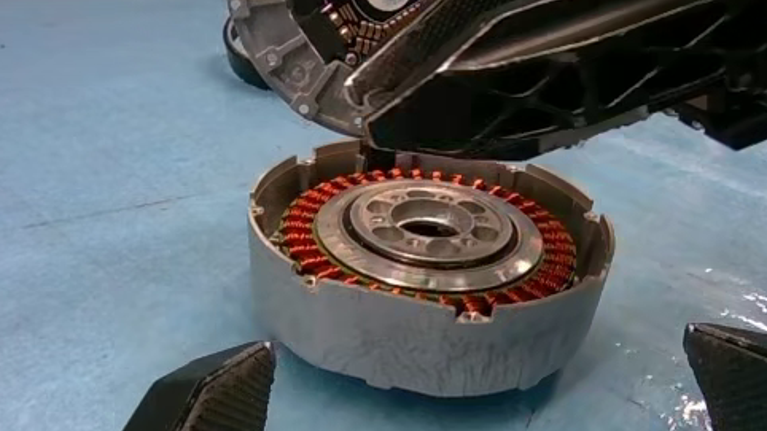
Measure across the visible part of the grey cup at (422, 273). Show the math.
Physical size ≈ 7.7 cm
Edge pixels: (249, 249), (599, 298)
Apparent size = √((599 - 249)² + (298 - 249)²) = 353 px
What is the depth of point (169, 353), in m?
0.146
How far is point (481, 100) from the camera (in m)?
0.106
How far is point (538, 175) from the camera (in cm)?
18.2
